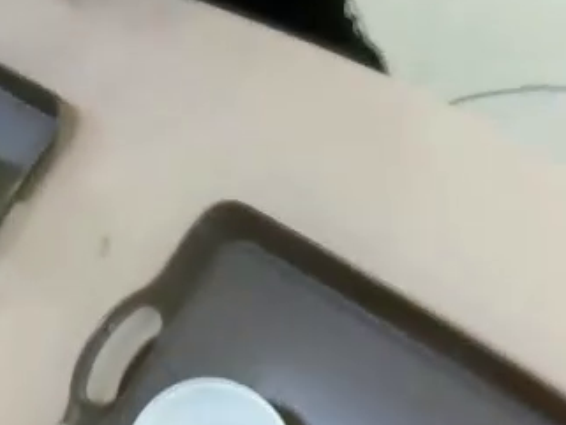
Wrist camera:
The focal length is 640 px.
Say the depth of the point at x=62, y=187. (Unit: centimeters)

About 54.1 cm.

Say the depth of the point at x=212, y=170. (Unit: centimeters)

About 50.6 cm.

Say the depth of the point at x=267, y=288. (Unit: centimeters)

About 45.8 cm.

Say the depth of the point at x=87, y=288. (Unit: centimeters)

About 49.7 cm.

Say the depth of the point at x=558, y=78. (Unit: centimeters)

About 137.5 cm.

Say the depth of the point at x=36, y=159. (Unit: centimeters)

About 53.5 cm.

What's the straight distance from the point at x=522, y=277 over to the point at x=267, y=288? (Unit: centimeters)

About 18.1 cm.

